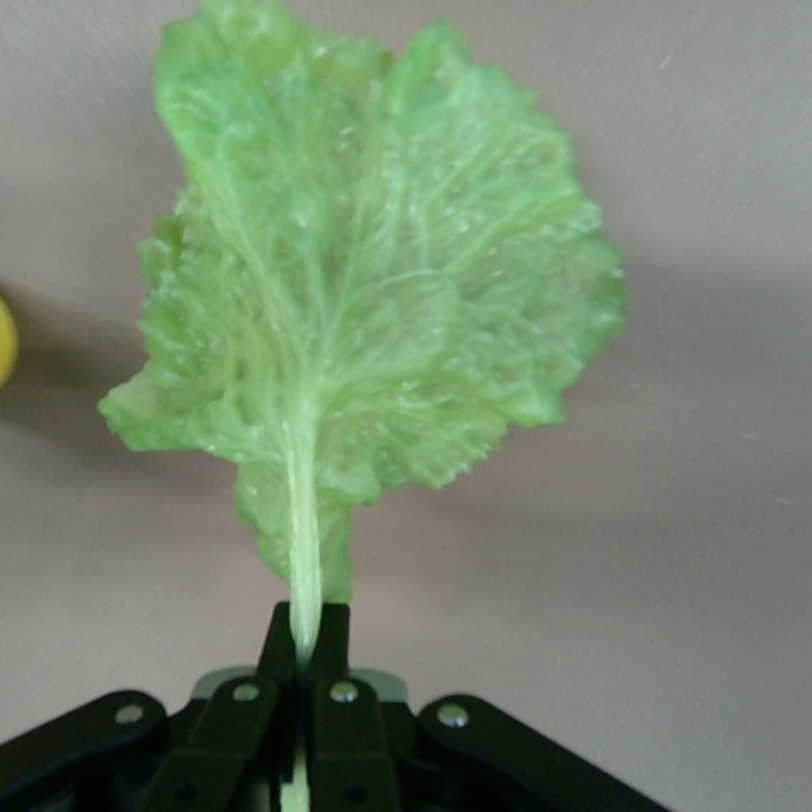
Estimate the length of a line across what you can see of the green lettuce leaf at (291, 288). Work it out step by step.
True size ≈ 12.3 cm
Opposite edges: (125, 441), (514, 85)
Size in the image = √((514 - 125)² + (441 - 85)²) = 527 px
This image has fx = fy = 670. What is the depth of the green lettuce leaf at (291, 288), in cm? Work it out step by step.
Distance = focal length × true size / size in the image = 670 × 12.3 / 527 = 15.6 cm
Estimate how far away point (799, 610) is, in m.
0.241
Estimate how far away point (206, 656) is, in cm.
25.7
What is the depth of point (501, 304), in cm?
14.8
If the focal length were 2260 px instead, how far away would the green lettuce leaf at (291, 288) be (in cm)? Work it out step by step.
Distance = focal length × true size / size in the image = 2260 × 12.3 / 527 = 52.7 cm
